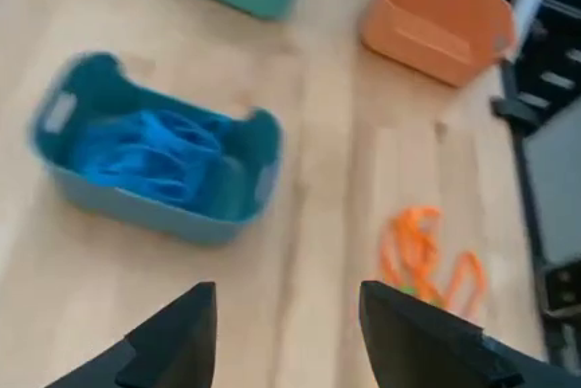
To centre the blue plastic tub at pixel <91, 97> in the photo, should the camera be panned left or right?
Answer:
left
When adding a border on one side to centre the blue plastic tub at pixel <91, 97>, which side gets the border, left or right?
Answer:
left
